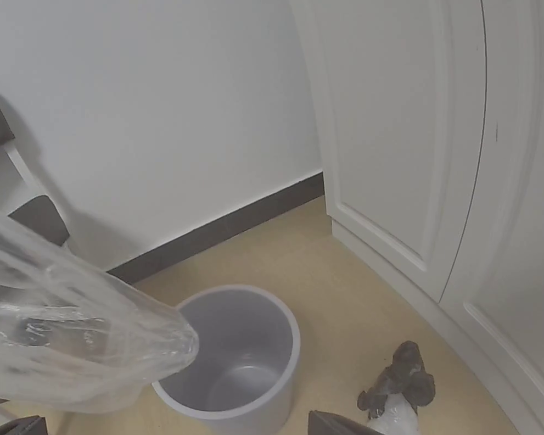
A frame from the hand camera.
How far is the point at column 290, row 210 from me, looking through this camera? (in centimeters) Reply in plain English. Along the camera's viewing axis, the point at column 290, row 210 is 107 centimeters out.
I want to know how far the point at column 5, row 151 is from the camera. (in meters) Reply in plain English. The z-distance from the camera to the point at column 5, row 151 is 0.52 meters.
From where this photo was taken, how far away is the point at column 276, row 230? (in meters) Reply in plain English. The z-distance from the camera to the point at column 276, row 230 is 0.98 meters.
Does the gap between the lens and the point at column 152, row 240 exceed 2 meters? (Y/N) N
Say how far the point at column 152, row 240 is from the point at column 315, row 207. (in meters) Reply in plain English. In the real scene, the point at column 152, row 240 and the point at column 315, row 207 are separated by 0.57 meters, point to point.
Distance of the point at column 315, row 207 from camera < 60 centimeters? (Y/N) N
